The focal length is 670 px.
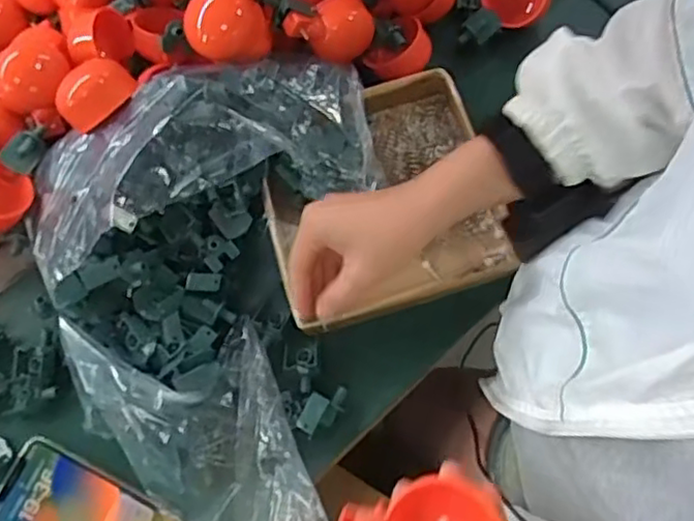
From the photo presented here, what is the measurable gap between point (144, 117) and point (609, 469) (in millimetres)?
391

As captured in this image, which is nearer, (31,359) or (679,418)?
(679,418)

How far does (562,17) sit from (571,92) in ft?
0.908

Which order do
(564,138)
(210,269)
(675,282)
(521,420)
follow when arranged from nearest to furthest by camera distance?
(675,282) < (564,138) < (521,420) < (210,269)

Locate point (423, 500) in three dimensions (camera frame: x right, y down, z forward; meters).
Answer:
(0.041, 0.125, 0.376)

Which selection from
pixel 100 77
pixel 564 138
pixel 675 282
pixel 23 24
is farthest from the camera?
pixel 23 24

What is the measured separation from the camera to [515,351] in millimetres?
479

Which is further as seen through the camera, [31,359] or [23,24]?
[23,24]

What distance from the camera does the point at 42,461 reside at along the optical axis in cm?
57.1

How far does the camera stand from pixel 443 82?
0.592m

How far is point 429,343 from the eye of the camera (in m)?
0.586

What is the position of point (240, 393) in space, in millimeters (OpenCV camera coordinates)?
(-83, 100, 549)

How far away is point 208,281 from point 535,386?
281 millimetres

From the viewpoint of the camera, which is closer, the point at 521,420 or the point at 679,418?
the point at 679,418

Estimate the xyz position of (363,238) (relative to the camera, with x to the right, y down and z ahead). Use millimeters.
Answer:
(11, -16, 430)

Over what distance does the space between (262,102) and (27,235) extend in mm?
236

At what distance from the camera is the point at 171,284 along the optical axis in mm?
585

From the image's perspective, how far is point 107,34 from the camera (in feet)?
2.015

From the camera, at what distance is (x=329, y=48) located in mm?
568

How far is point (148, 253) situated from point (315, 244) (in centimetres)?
18.9

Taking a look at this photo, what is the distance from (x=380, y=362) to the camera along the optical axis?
0.585 m

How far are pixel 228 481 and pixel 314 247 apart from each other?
0.208 meters

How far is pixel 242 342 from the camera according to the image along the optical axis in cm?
56.9
